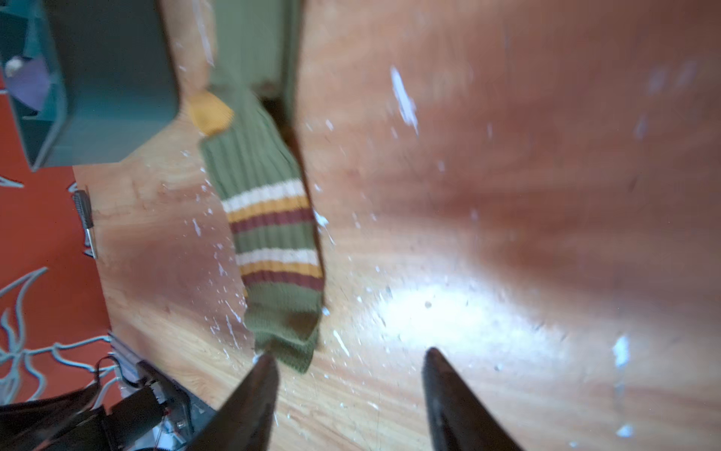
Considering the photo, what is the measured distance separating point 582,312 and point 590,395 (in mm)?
36

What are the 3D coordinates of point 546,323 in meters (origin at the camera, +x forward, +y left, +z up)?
(0.114, -0.088, -0.044)

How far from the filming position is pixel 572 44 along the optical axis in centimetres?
9.5

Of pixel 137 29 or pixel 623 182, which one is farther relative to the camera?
pixel 137 29

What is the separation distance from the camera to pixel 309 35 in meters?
0.16

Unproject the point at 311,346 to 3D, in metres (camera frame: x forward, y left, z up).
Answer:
(0.193, 0.031, -0.092)

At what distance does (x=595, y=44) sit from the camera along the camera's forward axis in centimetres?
9.1

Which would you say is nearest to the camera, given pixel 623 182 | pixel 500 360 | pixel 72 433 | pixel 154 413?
pixel 623 182

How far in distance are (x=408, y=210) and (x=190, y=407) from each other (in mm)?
460

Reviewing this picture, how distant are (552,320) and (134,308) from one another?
605 millimetres

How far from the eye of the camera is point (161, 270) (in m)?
0.36

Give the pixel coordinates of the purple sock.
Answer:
(29, 83)

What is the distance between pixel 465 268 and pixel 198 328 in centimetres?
33.4

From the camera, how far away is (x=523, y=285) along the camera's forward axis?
117mm

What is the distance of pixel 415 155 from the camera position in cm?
13.4

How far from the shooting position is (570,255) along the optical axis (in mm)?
106

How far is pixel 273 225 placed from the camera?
0.646ft

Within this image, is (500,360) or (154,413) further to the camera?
(154,413)
